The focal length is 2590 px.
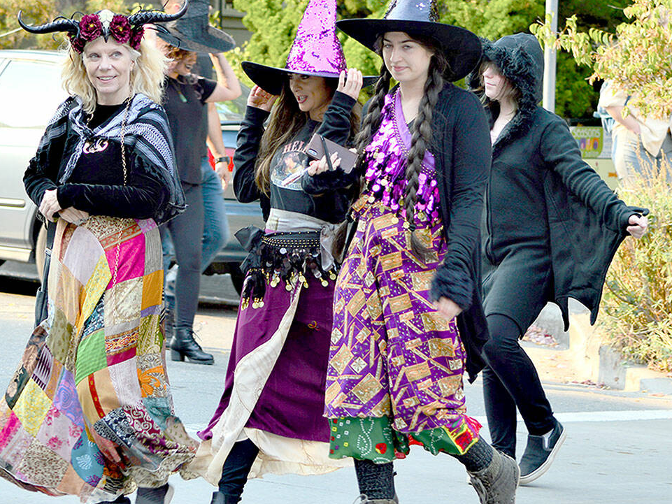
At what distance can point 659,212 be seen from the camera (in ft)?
53.7

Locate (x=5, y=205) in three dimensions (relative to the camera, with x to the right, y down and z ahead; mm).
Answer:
(-2399, -341, 18812)

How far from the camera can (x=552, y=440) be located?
10.8 meters

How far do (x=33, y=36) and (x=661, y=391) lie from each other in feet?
48.8

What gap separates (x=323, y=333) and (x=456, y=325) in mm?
685

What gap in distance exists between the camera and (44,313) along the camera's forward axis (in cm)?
885

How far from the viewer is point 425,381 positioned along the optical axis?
8083mm

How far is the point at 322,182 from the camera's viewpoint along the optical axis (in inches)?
325

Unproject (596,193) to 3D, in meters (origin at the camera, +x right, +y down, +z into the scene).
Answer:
(1.03, -0.23, 10.30)

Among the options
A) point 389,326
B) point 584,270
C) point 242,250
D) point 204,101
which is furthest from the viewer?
point 242,250

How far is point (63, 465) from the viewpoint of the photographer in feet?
28.0

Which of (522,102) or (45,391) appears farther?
(522,102)

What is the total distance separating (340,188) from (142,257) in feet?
2.76

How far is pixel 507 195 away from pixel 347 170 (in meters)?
2.64

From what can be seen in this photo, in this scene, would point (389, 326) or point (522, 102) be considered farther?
point (522, 102)

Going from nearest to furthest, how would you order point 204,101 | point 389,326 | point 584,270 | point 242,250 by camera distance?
point 389,326 → point 584,270 → point 204,101 → point 242,250

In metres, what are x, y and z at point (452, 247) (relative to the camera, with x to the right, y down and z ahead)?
(0.36, -0.01, 7.99)

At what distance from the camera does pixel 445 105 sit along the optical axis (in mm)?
8318

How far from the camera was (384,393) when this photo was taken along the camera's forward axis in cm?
817

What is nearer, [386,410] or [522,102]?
[386,410]

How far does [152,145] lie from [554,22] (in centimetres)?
964

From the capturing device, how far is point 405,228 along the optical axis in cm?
823

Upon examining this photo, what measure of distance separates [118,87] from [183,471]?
1.34 m
